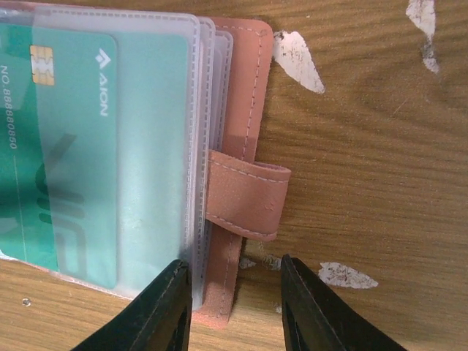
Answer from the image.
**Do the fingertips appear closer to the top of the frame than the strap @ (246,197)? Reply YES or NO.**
NO

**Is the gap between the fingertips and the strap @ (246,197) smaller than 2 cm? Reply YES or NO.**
NO

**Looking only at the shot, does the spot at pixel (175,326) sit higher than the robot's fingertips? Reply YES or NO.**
NO

